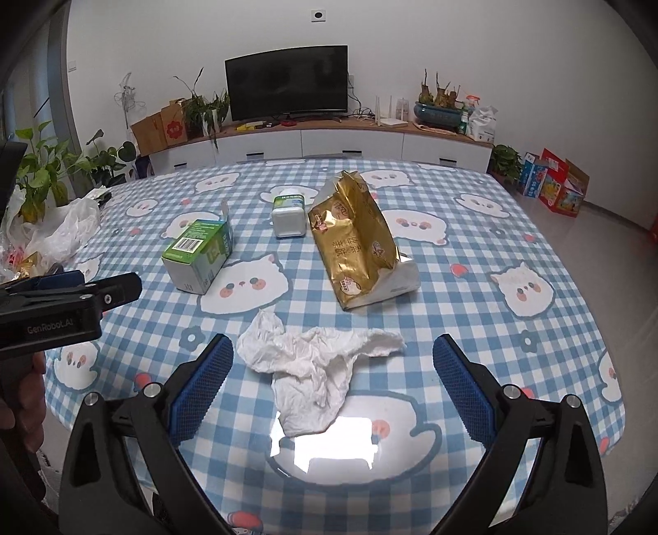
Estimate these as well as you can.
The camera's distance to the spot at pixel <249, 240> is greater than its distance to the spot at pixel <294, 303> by 7.3cm.
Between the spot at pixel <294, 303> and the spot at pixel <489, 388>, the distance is 20.1cm.
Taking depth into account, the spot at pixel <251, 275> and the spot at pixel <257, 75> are 145.4cm apart.
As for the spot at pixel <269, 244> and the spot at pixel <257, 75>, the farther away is the spot at pixel <257, 75>.
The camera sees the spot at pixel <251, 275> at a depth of 27.4cm.
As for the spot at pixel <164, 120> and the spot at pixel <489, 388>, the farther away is the spot at pixel <164, 120>.
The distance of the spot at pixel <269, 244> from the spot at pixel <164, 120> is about 157.8cm.
